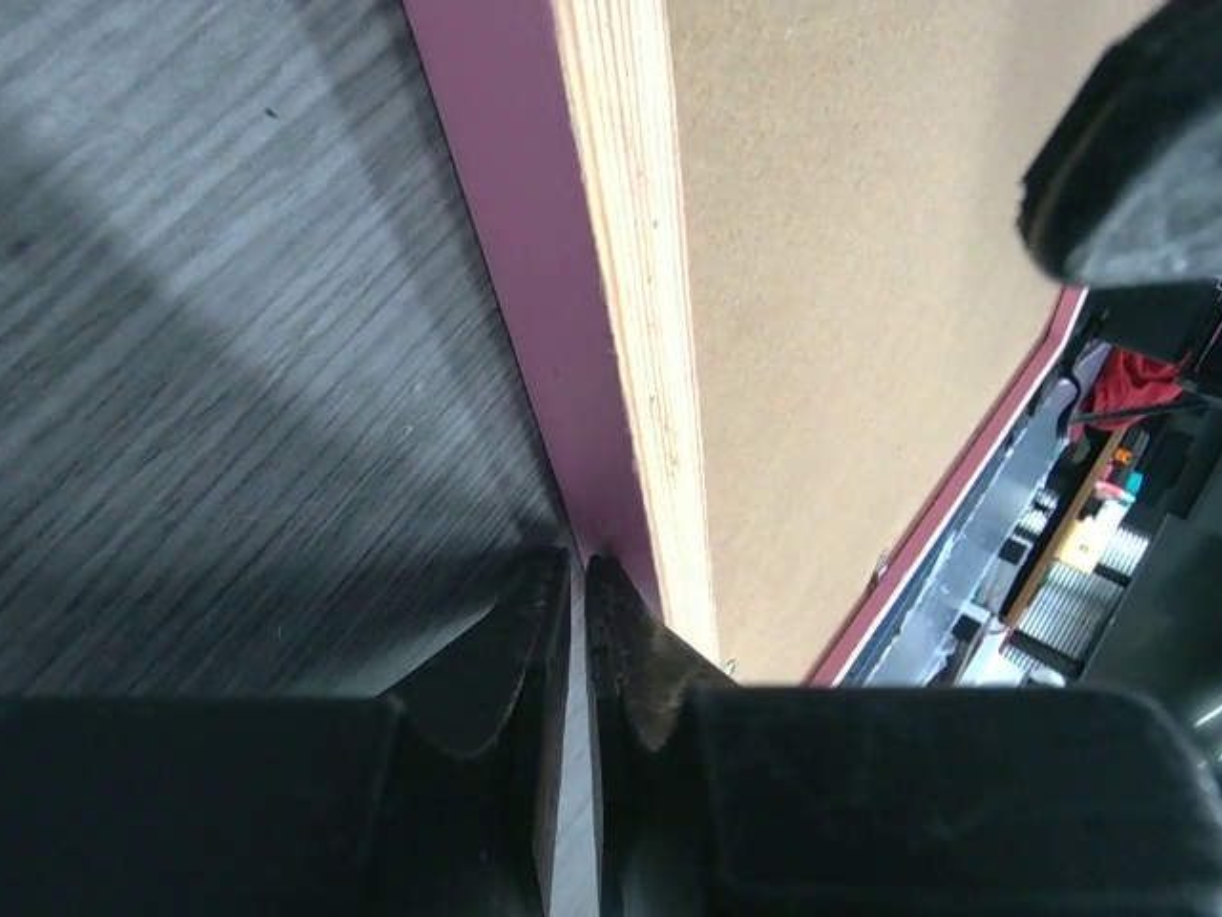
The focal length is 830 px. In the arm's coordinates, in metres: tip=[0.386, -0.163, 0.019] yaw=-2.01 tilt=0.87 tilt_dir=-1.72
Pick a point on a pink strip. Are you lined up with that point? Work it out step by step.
Pink strip: pixel (487, 46)
Going straight down, the gripper lands at: (563, 557)
Gap right in the picture ~ -0.020 m
Gap up in the picture ~ 0.089 m
Picture right, in the arm's axes = (cos(yaw), sin(yaw)) = (cos(-2.01), sin(-2.01)) = (-0.425, -0.905)
Picture up, in the arm's axes = (-sin(yaw), cos(yaw)) = (0.905, -0.425)
Move = gap right * picture right + gap up * picture up = -0.020 * (-0.425, -0.905) + 0.089 * (0.905, -0.425) = (0.089, -0.020) m
Goal = tip + move = (0.386, -0.163) + (0.089, -0.020) = (0.475, -0.183) m
Length of the move = sqrt(0.089**2 + (-0.020)**2) = 0.091 m
Lined up (within 0.02 m)? 0.091 >= 0.02, so no
